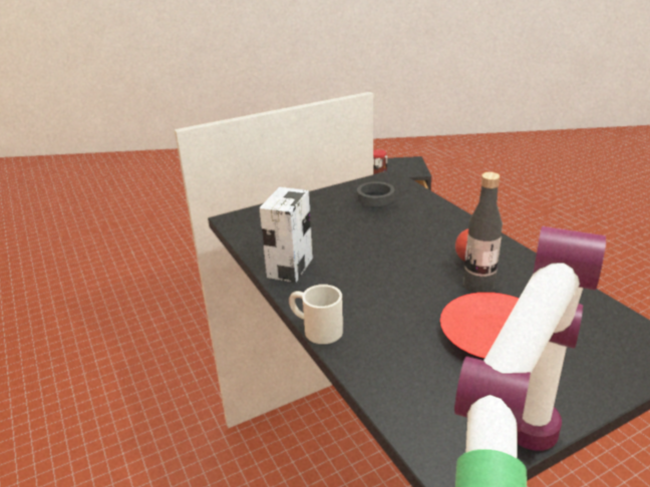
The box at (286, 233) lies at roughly 112 cm from the camera.
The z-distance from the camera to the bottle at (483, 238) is 105 cm.
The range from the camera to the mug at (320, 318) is 98 cm.
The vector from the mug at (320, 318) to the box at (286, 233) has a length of 21 cm.
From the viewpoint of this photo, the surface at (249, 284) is 174 cm away.
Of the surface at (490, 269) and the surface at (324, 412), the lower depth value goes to the surface at (490, 269).
